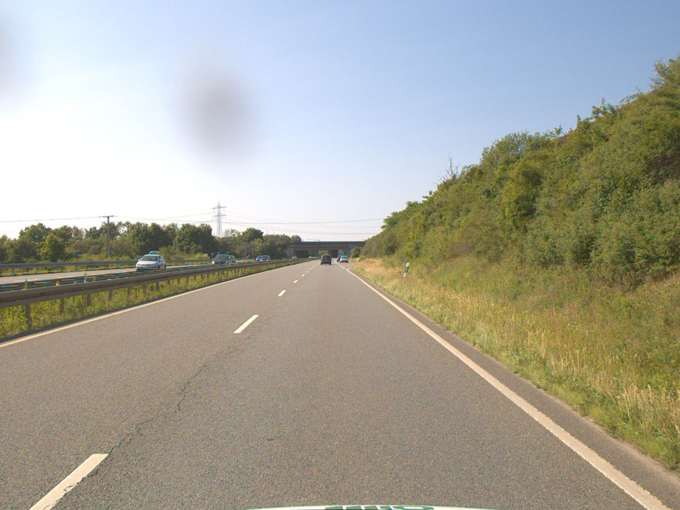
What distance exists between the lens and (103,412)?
257 inches

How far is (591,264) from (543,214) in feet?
25.1

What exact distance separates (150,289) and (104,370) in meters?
19.0

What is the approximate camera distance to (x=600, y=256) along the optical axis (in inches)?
677

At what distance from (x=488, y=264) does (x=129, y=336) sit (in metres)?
19.5

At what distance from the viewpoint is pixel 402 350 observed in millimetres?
10834

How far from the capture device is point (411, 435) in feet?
19.1

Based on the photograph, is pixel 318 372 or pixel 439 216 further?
pixel 439 216

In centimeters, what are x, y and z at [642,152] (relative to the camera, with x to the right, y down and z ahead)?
(752, -243, 1700)

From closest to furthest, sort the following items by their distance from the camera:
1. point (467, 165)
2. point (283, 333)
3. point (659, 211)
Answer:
1. point (283, 333)
2. point (659, 211)
3. point (467, 165)

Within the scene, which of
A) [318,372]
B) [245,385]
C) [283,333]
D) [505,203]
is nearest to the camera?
[245,385]

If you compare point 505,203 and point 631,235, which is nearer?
point 631,235

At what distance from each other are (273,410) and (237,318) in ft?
31.2

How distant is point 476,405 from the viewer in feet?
22.9

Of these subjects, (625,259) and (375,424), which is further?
(625,259)

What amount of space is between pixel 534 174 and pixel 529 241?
190 inches

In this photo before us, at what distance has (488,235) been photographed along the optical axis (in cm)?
2867

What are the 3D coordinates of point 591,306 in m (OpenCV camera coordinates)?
(5.80, 1.12, 15.78)

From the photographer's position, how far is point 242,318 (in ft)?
52.7

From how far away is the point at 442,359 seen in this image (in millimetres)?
9967

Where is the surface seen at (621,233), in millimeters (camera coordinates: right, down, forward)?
(6889, -497, 16786)

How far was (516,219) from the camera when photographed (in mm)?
24993

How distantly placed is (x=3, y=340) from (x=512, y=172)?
21.7 metres
